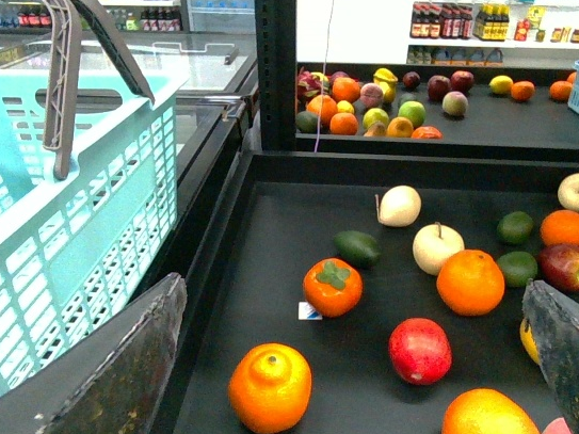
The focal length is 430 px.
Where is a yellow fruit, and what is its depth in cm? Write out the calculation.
Location: (483, 421)
Edge pixels: (444, 420), (531, 420)
Span in pixels = 531 - 444 = 87 px
Physical span ≈ 8.7 cm
Distance = focal length * physical span / span in pixels = 430 * 8.7 / 87 = 43.0 cm
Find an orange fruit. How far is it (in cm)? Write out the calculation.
Location: (270, 384)
Edge pixels: (234, 370), (307, 406)
Span in pixels = sqrt((307 - 234)^2 + (406 - 370)^2) = 81 px
Physical span ≈ 9.0 cm
Distance = focal length * physical span / span in pixels = 430 * 9.0 / 81 = 47.8 cm
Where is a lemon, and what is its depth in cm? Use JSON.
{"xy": [500, 84], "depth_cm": 157.5}
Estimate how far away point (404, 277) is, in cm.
70.9
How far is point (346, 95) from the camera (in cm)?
139.4
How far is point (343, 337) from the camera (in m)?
0.599
